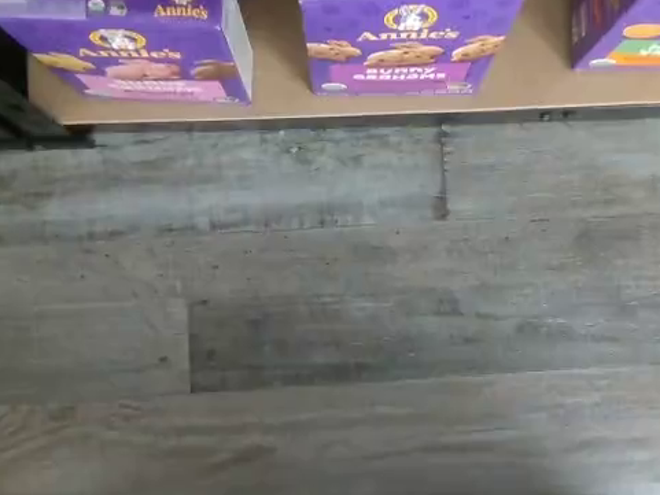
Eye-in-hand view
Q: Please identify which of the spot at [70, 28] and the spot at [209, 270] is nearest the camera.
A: spot at [70, 28]
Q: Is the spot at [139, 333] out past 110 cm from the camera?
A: No.
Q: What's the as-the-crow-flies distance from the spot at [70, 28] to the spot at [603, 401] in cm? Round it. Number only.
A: 53
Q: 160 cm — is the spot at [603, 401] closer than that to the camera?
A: Yes.
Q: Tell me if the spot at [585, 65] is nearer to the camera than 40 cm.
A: No.
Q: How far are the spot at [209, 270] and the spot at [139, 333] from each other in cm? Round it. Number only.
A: 8
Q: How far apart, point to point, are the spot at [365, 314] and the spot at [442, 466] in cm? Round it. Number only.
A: 15
